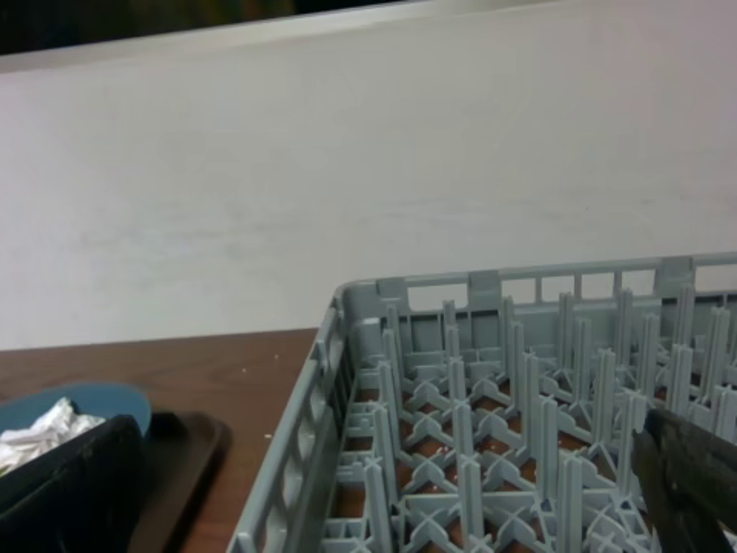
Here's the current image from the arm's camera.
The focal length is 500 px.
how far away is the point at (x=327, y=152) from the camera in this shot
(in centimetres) 58.4 centimetres
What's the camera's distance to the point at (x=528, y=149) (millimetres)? 568 millimetres
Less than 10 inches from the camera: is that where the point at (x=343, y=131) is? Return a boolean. false
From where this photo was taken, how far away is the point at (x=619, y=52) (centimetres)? 52.7 centimetres
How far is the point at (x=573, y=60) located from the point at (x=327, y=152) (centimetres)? 29.0 centimetres
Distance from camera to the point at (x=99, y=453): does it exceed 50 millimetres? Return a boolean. true
